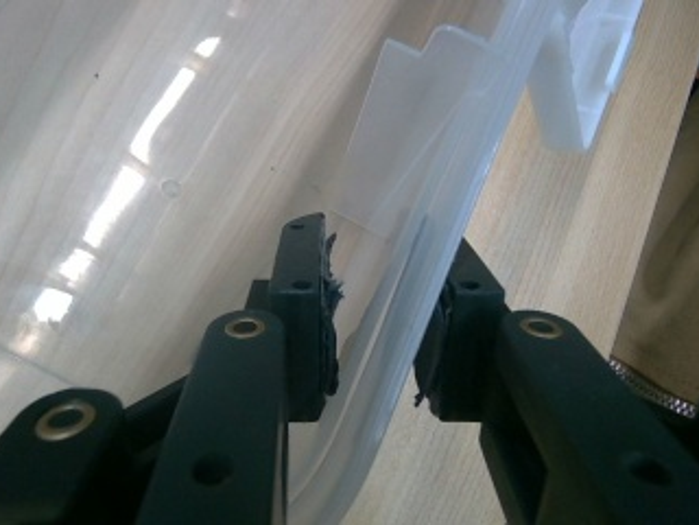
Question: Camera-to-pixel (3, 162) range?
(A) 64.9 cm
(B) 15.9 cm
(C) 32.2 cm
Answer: B

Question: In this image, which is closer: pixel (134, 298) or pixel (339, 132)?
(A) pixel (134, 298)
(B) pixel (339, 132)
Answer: A

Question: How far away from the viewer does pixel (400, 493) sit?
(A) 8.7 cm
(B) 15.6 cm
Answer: B

